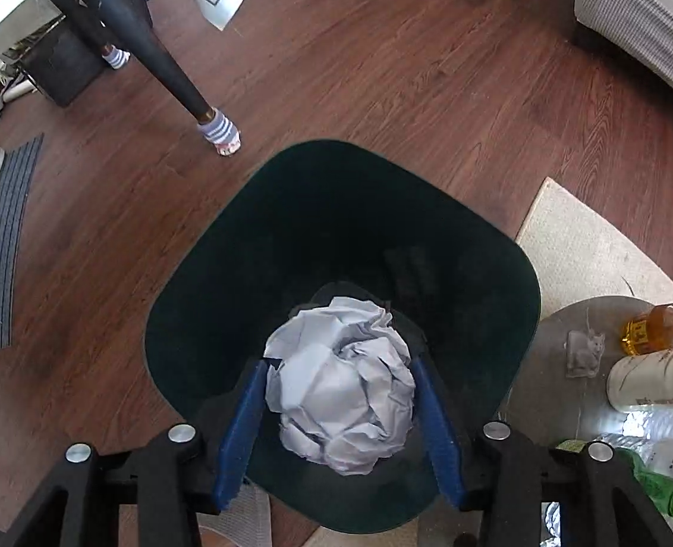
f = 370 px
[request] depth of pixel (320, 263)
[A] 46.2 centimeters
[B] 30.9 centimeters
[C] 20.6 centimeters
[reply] A
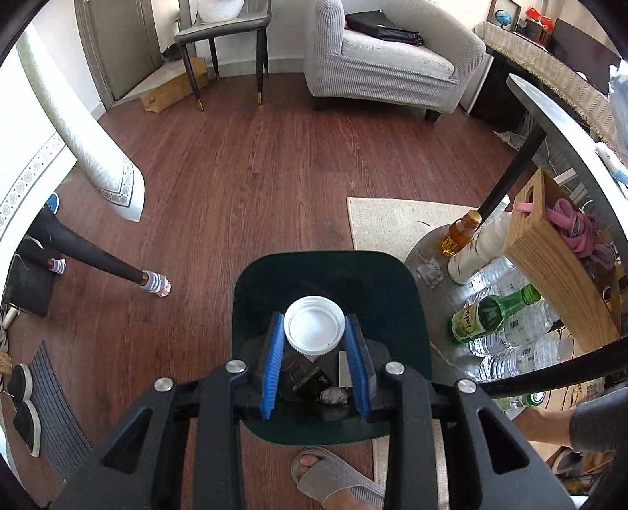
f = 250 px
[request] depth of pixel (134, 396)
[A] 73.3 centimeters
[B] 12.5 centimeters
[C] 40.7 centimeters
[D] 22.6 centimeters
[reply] C
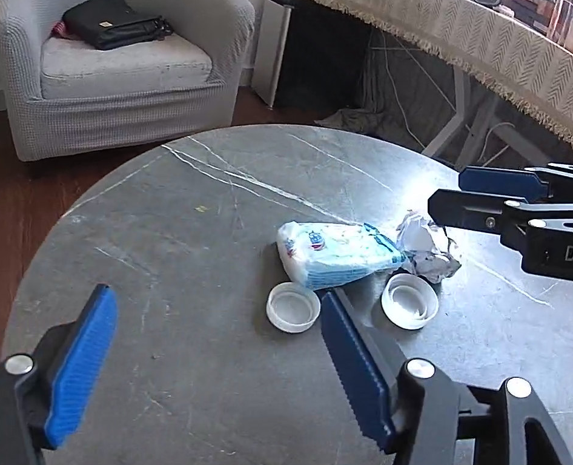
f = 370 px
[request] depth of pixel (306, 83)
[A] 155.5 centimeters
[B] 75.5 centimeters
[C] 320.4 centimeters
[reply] A
